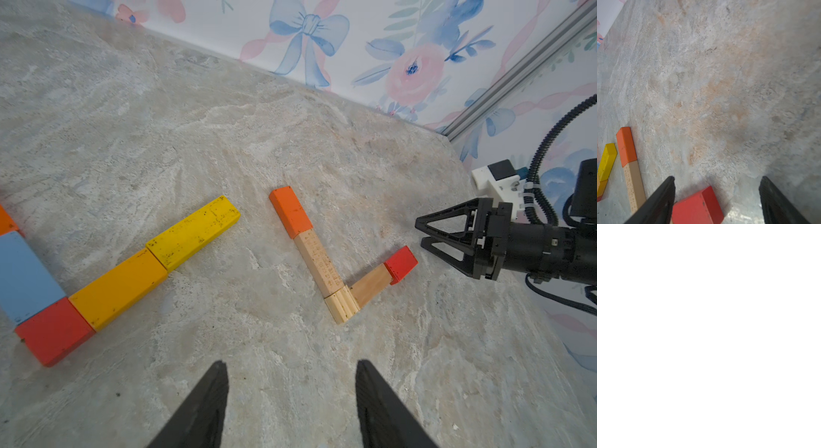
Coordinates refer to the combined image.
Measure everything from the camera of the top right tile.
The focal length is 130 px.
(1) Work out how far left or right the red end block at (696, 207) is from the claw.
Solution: 21 mm left, roughly.
